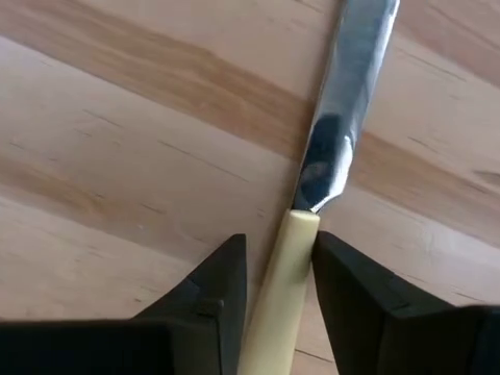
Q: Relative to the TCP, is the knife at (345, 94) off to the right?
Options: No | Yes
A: Yes
